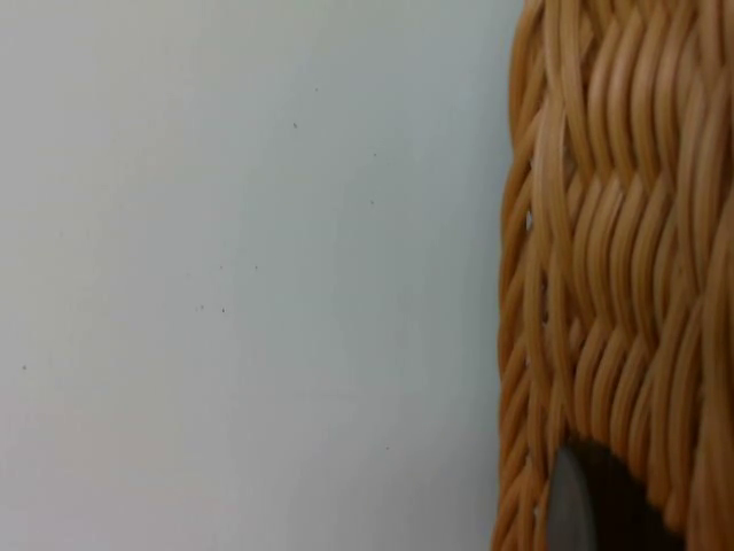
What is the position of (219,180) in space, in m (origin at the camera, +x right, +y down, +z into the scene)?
(-0.047, -0.033, 0.218)

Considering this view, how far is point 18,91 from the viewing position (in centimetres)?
18.8

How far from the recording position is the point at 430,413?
27.2cm

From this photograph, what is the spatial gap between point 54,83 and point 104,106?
0.54 inches

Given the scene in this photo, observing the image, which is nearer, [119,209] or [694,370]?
[694,370]

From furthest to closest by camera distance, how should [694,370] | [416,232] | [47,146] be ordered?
[416,232]
[47,146]
[694,370]

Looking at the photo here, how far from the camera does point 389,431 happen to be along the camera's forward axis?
26.3cm

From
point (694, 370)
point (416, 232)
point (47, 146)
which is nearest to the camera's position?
point (694, 370)

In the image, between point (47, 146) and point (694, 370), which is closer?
point (694, 370)

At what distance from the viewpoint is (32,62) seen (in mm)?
189

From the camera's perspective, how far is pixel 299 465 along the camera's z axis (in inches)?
9.66

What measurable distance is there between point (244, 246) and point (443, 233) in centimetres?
7.8

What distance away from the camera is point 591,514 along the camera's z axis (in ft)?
0.296

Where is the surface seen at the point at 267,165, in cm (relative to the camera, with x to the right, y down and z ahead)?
(-3.3, -3.9, 22.5)

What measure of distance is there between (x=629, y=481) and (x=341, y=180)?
0.160 m

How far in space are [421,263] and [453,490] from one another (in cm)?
9.4

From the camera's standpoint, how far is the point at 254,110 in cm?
22.1

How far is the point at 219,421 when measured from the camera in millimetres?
228

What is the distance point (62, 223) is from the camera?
19.7 centimetres

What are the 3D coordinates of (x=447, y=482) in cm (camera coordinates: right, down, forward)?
(3.0, 7.7, 28.1)

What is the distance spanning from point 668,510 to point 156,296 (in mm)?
160

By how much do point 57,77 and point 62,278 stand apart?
5.5 cm

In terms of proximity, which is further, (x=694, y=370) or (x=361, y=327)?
(x=361, y=327)
